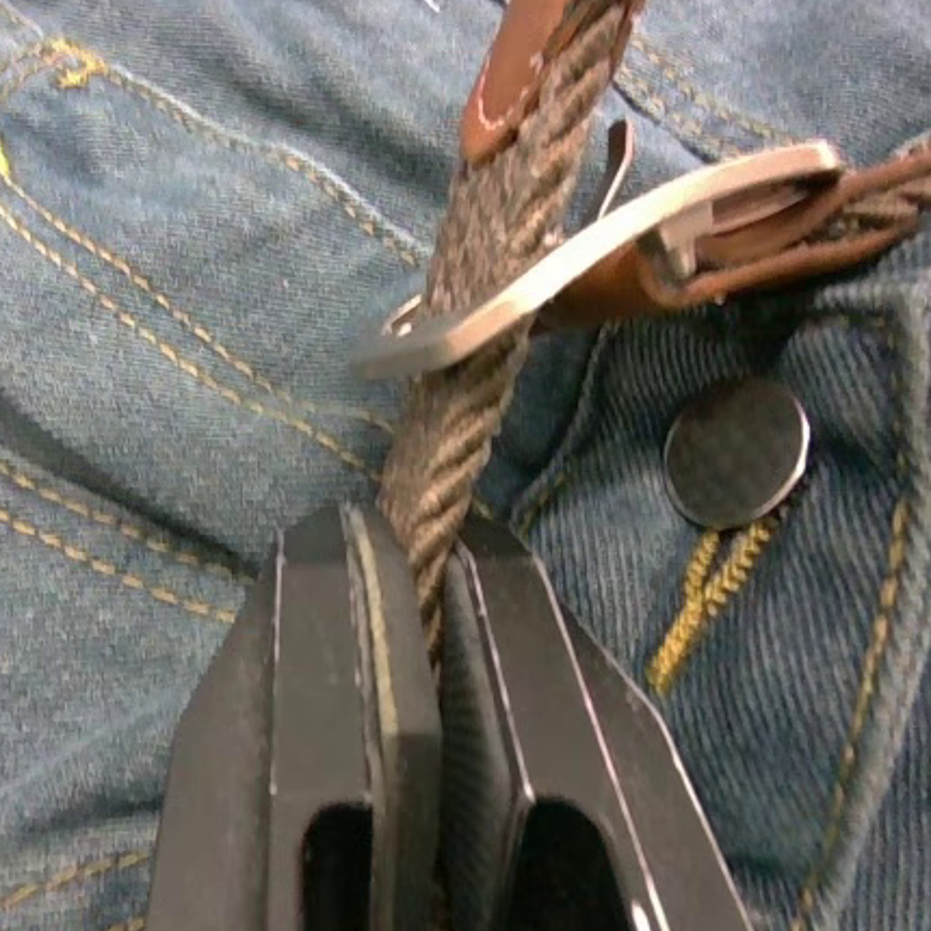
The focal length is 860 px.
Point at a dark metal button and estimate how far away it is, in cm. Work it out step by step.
Position in the image: (741, 453)
Endpoints: (670, 498), (799, 407)
Span in pixels = √((799 − 670)² + (498 − 407)²) = 158 px
Actual span ≈ 1.5 cm
Depth = focal length × actual span / span in pixels = 860 × 1.5 / 158 = 8.2 cm
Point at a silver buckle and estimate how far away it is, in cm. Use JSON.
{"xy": [615, 228], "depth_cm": 7.4}
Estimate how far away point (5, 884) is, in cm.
8.7
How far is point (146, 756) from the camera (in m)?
0.094
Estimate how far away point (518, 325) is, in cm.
7.7
